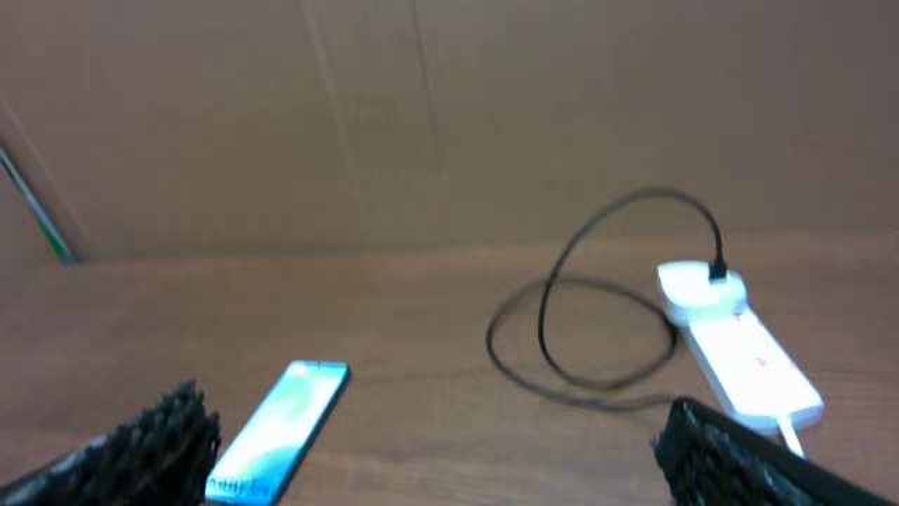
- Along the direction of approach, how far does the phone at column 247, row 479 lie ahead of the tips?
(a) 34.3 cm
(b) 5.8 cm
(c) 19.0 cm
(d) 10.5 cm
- (c) 19.0 cm
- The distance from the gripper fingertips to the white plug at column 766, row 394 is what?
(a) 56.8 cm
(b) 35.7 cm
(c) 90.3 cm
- (b) 35.7 cm
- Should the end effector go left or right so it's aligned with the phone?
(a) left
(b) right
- (a) left
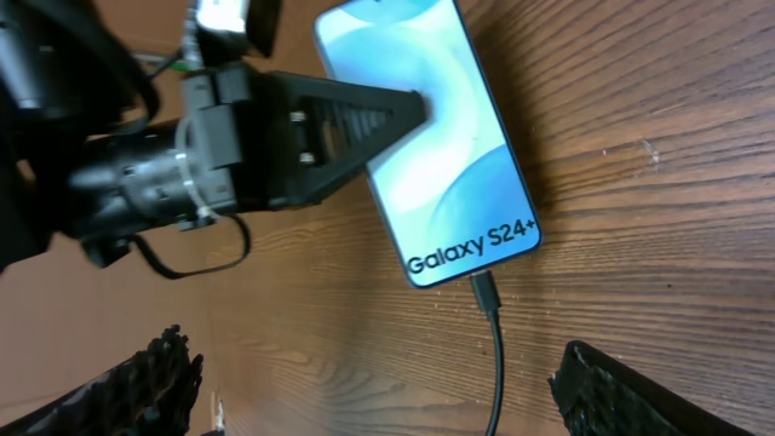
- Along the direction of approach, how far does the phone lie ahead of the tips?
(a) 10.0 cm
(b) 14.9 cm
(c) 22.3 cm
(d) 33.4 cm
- (b) 14.9 cm
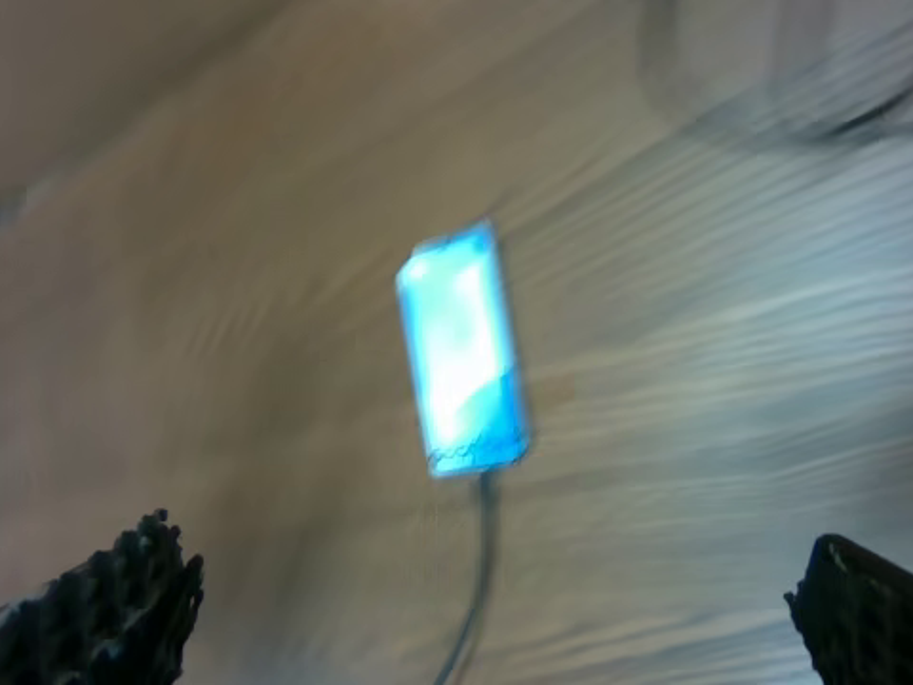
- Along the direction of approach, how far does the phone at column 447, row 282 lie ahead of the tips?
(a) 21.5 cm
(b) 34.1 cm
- (b) 34.1 cm
